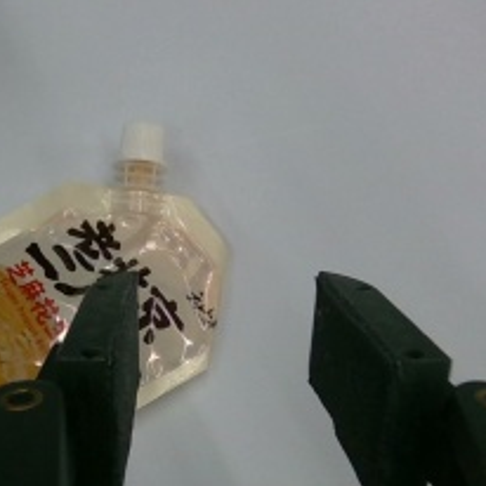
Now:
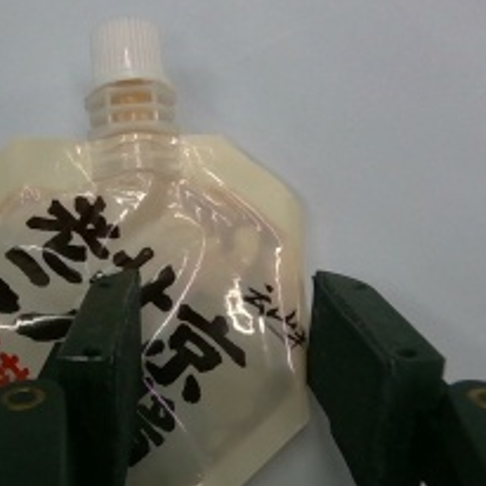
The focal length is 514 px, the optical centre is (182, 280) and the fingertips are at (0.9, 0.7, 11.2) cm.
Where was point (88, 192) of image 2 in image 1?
[106, 219]
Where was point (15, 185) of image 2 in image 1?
[62, 207]
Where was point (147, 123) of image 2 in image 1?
[147, 186]
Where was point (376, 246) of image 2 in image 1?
[269, 282]
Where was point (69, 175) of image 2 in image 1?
[96, 207]
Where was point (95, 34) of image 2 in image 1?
[126, 128]
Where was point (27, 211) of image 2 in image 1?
[68, 223]
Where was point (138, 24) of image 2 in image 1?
[153, 127]
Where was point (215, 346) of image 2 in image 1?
[168, 316]
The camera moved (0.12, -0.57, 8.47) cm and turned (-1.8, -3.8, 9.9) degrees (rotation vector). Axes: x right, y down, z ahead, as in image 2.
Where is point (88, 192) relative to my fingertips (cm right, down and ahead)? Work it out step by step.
Same point in image 1: (106, 219)
Lens distortion: small
Without the rotation = (106, 219) rotated by (1.8, 3.8, -9.9) degrees = (129, 214)
Shift in x = 129 − 88 = 41 px
Pixels from centre = 129 − 182 = -53 px
Depth = (focal length × move right − pixels from centre × move ahead) / shift = (514 × 0.12 − (-53) × 8.47) / 41 = (61.68 − (-448.91)) / 41 = 510.59 / 41 = 12.5 cm
Right of the camera = (x − centre x) × depth / focal length = (88 − 182) × 12.5 / 514 = -2.3 cm
Down from the camera = (y − centre y) × depth / focal length = (192 − 280) × 12.5 / 514 = -2.1 cm
Offset = (right, down, depth) − fingertips = (-2.3, -2.1, 12.5) − (0.9, 0.7, 11.2) = (-3.2, -2.8, 1.3) cm
Would closing now pinch that exact spot? no
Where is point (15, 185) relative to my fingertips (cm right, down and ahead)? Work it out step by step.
Same point in image 1: (62, 207)
Lens distortion: small
Without the rotation = (62, 207) rotated by (1.8, 3.8, -9.9) degrees = (85, 210)
Shift in x = 85 − 15 = 70 px
Pixels from centre = 85 − 182 = -97 px
Depth = (focal length × move right − pixels from centre × move ahead) / shift = (514 × 0.12 − (-97) × 8.47) / 70 = (61.68 − (-821.59)) / 70 = 883.27 / 70 = 12.6 cm
Right of the camera = (x − centre x) × depth / focal length = (15 − 182) × 12.6 / 514 = -4.1 cm
Down from the camera = (y − centre y) × depth / focal length = (185 − 280) × 12.6 / 514 = -2.3 cm
Offset = (right, down, depth) − fingertips = (-4.1, -2.3, 12.6) − (0.9, 0.7, 11.2) = (-5.0, -3.0, 1.4) cm
Would closing now pinch that exact spot? no
